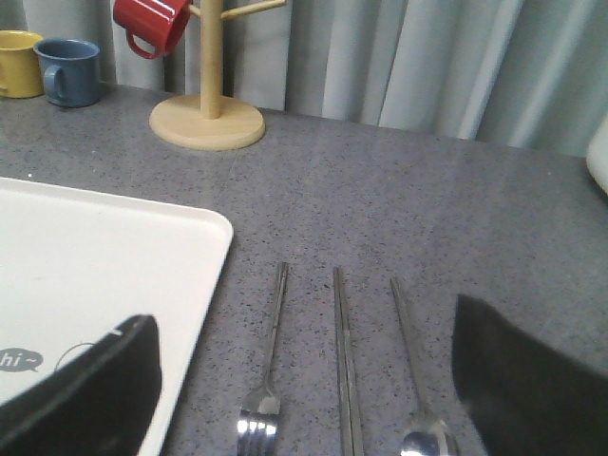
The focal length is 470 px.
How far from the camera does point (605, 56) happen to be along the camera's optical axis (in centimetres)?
63.1

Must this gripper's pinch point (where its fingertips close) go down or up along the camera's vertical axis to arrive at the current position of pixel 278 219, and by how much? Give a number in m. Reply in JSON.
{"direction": "up", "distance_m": 0.029}

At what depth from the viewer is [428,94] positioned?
0.668 m

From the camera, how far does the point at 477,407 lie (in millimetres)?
104

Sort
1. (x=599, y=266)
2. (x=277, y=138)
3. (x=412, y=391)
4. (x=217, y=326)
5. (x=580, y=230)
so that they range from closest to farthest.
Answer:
1. (x=412, y=391)
2. (x=217, y=326)
3. (x=599, y=266)
4. (x=580, y=230)
5. (x=277, y=138)

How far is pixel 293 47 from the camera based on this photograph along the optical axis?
0.654 metres

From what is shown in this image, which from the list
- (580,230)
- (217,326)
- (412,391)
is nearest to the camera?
(412,391)

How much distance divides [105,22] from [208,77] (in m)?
0.198

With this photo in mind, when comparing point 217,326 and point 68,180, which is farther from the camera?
point 68,180

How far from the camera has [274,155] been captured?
0.580m

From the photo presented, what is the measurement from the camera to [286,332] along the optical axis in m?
0.362

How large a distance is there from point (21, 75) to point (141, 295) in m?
0.402

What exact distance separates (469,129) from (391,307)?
39.1 cm

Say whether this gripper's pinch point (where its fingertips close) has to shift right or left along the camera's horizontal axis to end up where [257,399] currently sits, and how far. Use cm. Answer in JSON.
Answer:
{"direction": "left", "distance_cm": 3.2}

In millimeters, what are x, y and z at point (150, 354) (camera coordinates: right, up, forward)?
(-34, -31, 107)

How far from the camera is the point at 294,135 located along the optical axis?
0.632 meters

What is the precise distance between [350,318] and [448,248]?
0.152m

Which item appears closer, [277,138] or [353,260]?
[353,260]

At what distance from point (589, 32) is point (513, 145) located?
0.562 feet

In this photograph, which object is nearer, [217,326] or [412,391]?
[412,391]

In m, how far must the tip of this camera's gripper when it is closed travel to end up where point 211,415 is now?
0.216

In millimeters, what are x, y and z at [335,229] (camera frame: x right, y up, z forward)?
(35, -13, 475)

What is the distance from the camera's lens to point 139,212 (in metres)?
0.450

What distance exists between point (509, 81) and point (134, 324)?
68.1 centimetres

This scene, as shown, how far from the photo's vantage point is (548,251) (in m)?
0.490

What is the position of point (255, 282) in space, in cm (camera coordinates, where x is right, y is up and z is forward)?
(-3.9, -5.6, 40.1)

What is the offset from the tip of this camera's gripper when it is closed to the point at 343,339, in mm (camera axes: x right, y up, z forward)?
(30, -63, 245)
